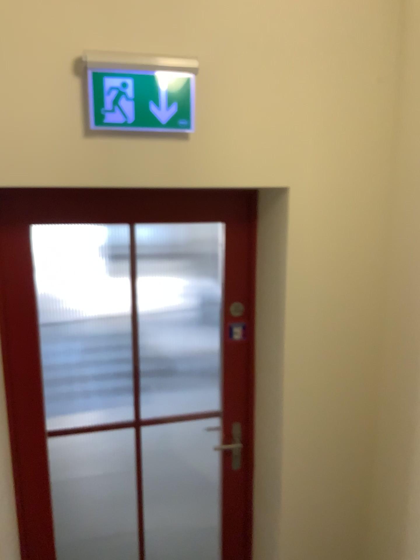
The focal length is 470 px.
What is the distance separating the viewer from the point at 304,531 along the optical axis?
193 cm

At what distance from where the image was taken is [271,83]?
156 centimetres

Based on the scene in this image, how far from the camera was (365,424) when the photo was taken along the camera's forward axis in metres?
1.90

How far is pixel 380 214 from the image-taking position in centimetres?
173

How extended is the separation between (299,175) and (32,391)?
133cm

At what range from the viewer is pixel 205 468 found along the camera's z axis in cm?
359

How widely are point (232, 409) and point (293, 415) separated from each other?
1.23 ft

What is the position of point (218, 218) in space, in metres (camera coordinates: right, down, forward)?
(0.03, -0.24, 1.95)

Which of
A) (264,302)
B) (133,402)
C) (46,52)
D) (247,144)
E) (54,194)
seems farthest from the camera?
(133,402)

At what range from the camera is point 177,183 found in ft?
5.04

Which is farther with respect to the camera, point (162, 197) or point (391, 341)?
point (162, 197)

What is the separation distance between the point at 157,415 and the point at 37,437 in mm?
525

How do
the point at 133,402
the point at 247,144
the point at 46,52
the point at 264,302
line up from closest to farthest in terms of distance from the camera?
the point at 46,52, the point at 247,144, the point at 264,302, the point at 133,402

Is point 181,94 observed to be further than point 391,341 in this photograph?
No

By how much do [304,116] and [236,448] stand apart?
4.71 ft

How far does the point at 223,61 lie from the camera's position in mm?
1505

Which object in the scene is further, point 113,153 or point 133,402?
point 133,402

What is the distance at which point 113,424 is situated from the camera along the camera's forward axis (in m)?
2.08

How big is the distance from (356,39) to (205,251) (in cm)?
198

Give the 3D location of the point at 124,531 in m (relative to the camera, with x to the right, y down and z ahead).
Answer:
(-0.54, 1.58, 2.96)

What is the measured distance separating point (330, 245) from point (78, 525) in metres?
2.48

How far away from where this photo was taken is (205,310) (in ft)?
11.0

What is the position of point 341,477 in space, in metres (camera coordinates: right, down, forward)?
(0.53, 0.80, 1.92)
